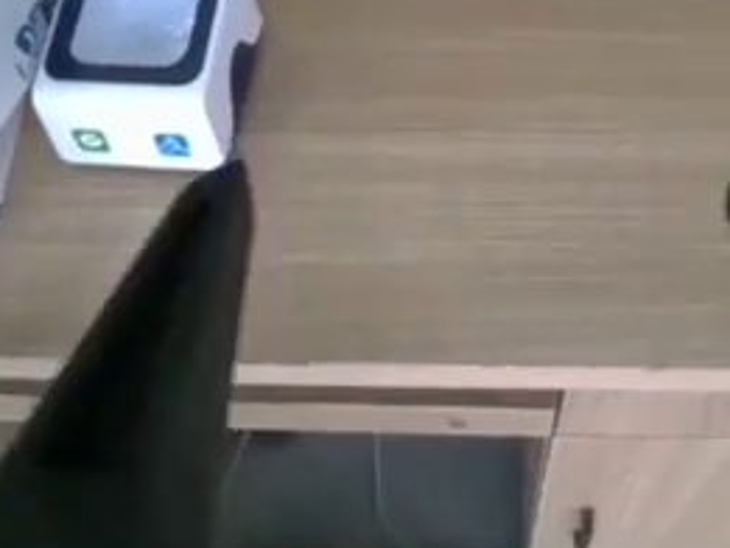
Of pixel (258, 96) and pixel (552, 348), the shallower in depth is pixel (552, 348).
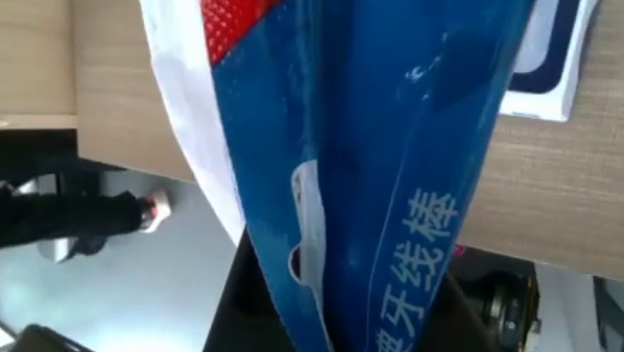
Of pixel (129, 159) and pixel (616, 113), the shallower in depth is pixel (616, 113).
